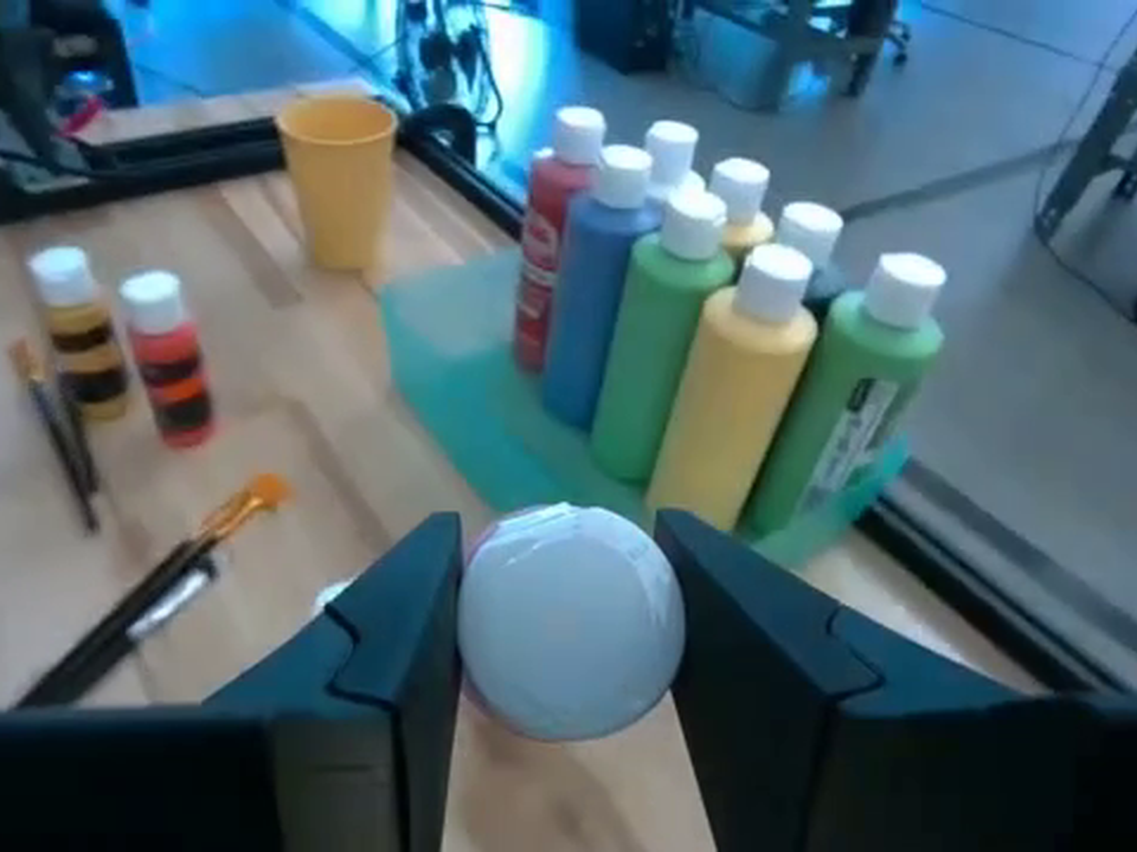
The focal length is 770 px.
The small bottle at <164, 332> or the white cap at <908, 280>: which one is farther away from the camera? small bottle
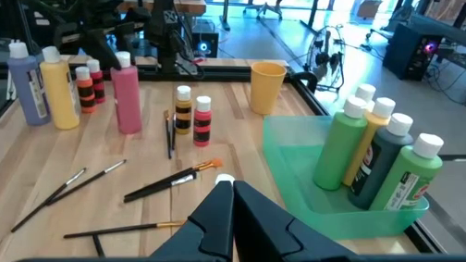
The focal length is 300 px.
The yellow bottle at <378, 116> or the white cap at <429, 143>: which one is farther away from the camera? yellow bottle
